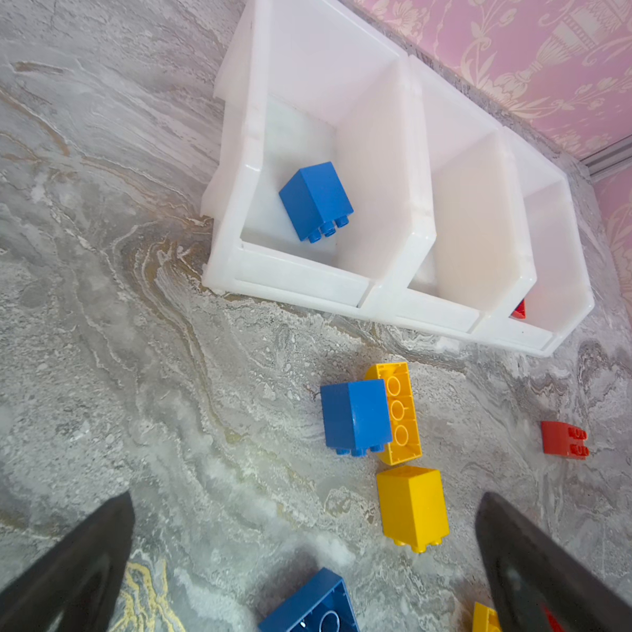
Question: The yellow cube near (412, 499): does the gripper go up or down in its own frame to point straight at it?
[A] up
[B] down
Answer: [B] down

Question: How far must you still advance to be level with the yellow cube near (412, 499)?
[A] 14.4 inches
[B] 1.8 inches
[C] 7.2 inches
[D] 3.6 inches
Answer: [D] 3.6 inches

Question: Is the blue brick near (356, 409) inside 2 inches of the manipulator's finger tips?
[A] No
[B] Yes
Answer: [A] No

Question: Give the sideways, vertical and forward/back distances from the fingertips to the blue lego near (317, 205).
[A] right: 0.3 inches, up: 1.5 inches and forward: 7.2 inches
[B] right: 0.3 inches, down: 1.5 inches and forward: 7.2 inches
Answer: [A] right: 0.3 inches, up: 1.5 inches and forward: 7.2 inches

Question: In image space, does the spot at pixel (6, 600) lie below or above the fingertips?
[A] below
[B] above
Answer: [A] below

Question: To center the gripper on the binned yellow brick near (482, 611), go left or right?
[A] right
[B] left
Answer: [A] right

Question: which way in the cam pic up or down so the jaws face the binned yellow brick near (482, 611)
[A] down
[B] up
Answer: [A] down

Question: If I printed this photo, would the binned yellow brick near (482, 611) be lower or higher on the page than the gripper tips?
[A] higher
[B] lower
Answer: [B] lower

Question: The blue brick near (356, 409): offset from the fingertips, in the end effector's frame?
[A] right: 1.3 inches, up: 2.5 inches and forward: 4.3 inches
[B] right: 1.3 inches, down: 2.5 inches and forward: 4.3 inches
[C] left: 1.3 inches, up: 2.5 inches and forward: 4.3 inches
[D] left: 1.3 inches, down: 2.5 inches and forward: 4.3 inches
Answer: [B] right: 1.3 inches, down: 2.5 inches and forward: 4.3 inches

